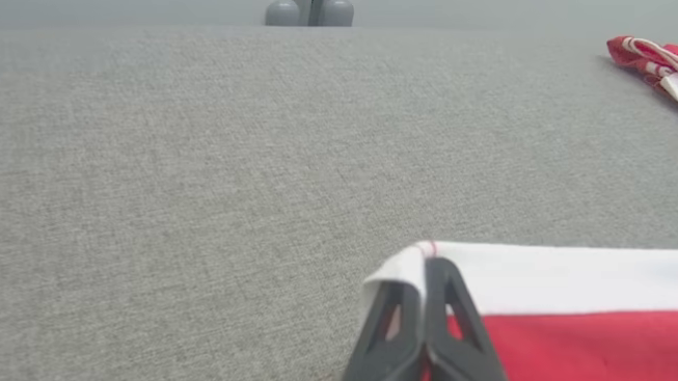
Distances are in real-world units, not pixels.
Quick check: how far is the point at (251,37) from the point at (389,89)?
The distance is about 0.085 meters.
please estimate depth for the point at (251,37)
About 0.309 meters from the camera.
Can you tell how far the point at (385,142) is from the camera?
0.250 meters, roughly.
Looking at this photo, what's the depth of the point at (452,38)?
Roughly 0.360 meters.
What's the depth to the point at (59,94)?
It's 0.243 meters away.
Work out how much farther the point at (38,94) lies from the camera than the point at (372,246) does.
The point at (38,94) is farther by 0.040 meters.
